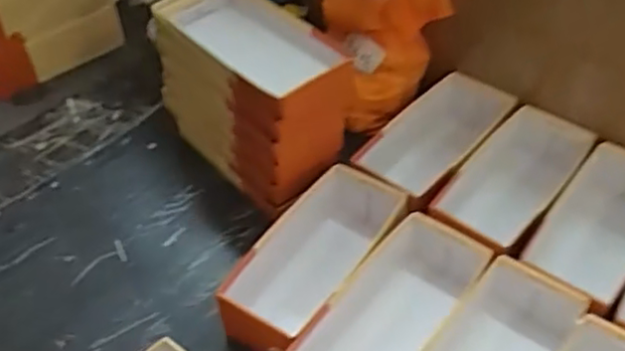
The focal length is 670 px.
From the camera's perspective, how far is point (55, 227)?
1.06m

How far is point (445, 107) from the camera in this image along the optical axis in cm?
111.9

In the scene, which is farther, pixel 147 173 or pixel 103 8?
pixel 103 8

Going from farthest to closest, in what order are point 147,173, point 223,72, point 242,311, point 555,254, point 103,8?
point 103,8 → point 147,173 → point 555,254 → point 223,72 → point 242,311

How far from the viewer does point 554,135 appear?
3.507 ft

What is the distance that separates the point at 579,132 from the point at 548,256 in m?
0.20

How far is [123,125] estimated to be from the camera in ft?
4.03

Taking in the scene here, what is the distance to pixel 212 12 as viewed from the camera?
1.03m

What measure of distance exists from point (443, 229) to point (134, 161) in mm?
548

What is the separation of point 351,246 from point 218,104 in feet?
0.97

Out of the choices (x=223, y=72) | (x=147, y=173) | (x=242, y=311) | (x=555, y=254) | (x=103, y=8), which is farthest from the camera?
(x=103, y=8)

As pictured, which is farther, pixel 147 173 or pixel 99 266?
pixel 147 173

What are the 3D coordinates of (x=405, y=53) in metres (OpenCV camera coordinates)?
(0.153, -0.200, 1.103)

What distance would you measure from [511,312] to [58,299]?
63.9 centimetres

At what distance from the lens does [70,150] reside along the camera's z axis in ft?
3.91

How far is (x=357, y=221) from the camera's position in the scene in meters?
1.03

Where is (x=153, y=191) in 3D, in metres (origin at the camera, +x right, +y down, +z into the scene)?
(-0.258, 0.026, 1.090)

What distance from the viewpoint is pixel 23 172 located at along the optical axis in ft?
3.76

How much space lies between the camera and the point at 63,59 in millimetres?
1480

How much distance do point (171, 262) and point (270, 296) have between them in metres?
0.19

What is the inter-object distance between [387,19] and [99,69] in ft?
2.07

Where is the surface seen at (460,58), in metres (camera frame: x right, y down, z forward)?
(0.264, -0.209, 1.199)

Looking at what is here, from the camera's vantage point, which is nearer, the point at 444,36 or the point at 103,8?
the point at 444,36
